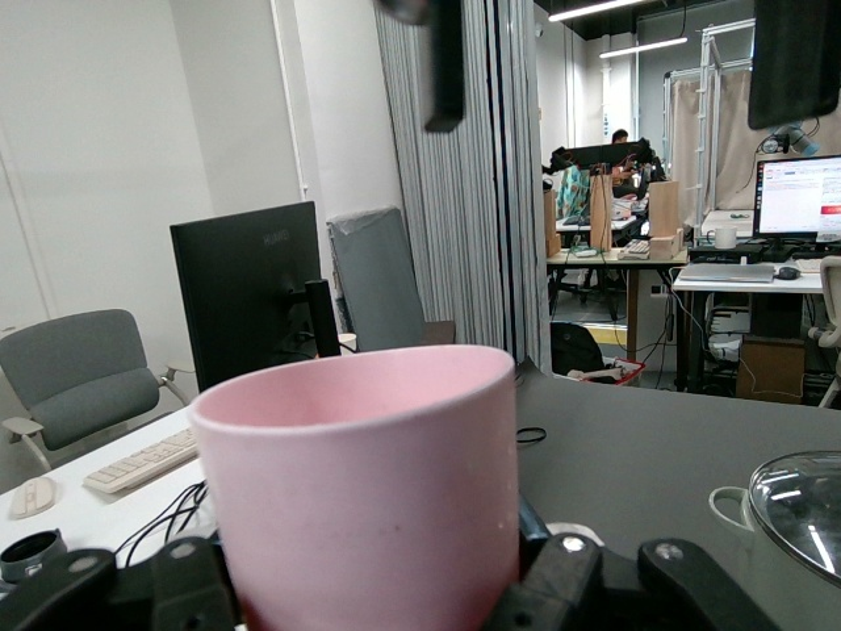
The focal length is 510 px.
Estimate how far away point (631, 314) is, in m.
2.778
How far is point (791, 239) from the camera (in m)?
2.111
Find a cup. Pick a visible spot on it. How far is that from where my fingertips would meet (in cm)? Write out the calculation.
Where the fingertips would meet: pixel (392, 513), depth ≈ 16.4 cm
Cup: pixel (367, 493), depth ≈ 8.3 cm
Ahead = object depth − fingertip depth = 8.3 − 16.4 = -8.1 cm
Right of the fingertips ≈ 0.1 cm
Down from the fingertips ≈ -3.4 cm
Distance = √(ahead² + right² + down²) = √((-8.1)² + 0.1² + (-3.4)²) = 8.8 cm
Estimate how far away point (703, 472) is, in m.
0.778
